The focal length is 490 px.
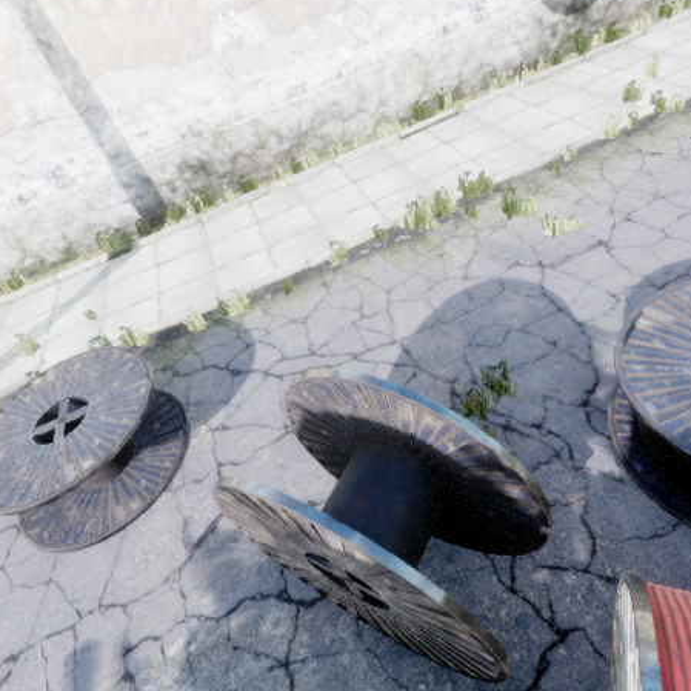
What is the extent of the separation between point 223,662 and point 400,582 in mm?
2538

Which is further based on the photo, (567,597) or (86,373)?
(86,373)

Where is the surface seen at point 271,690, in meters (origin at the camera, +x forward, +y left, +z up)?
(3.96, 0.55, -2.60)

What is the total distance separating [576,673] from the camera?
137 inches

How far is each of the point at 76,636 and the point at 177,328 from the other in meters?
4.06

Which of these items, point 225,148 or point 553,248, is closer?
point 553,248

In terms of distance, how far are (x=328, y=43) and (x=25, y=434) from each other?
8.36 metres

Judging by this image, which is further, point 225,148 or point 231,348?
point 225,148

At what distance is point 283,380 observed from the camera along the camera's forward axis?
20.2 ft

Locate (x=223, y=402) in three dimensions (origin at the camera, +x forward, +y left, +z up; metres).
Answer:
(6.21, 1.50, -0.68)

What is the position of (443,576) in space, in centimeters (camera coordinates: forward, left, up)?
(414, -81, -186)

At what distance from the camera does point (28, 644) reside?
4.79 meters

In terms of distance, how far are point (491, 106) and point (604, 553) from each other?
906 cm

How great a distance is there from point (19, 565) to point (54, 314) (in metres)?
4.87

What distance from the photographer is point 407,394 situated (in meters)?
2.86

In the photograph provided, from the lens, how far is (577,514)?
415 centimetres

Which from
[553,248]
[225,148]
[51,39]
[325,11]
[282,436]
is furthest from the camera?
[225,148]

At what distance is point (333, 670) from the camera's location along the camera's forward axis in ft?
12.9

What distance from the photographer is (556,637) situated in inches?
144

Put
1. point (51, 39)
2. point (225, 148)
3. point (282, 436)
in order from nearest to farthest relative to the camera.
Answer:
1. point (282, 436)
2. point (51, 39)
3. point (225, 148)

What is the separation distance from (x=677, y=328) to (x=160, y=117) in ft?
29.8

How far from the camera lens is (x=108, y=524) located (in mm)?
5378

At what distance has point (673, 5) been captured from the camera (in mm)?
10677
